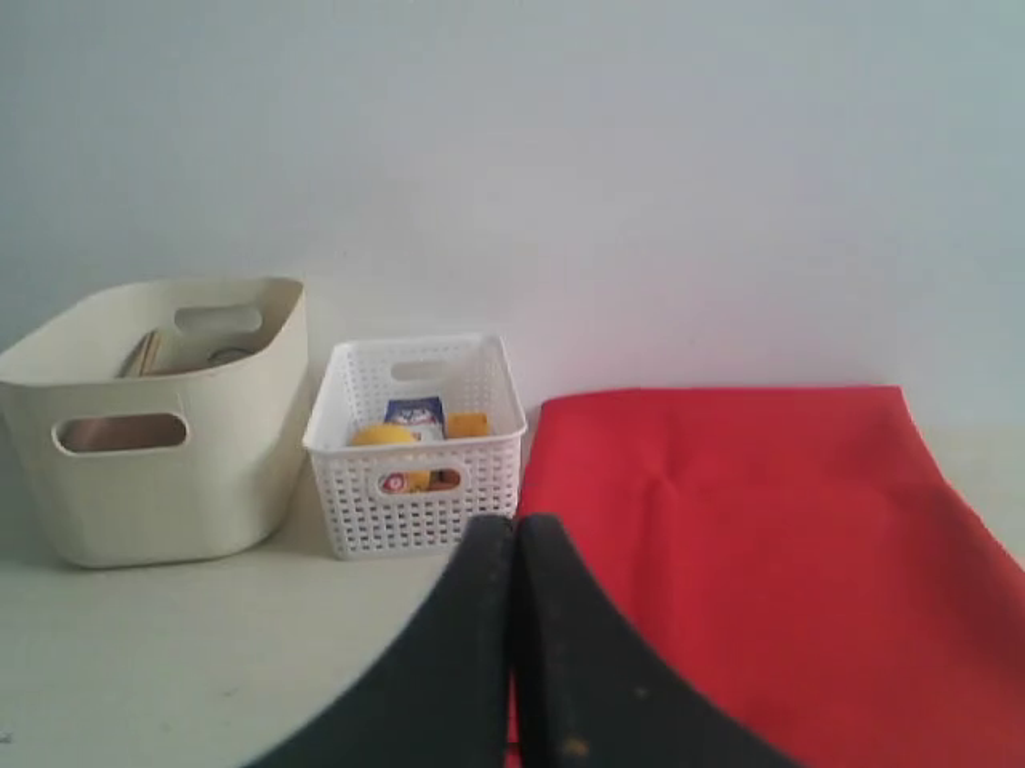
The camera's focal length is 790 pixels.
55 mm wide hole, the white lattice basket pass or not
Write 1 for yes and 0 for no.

0

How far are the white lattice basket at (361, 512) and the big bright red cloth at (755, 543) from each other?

261 mm

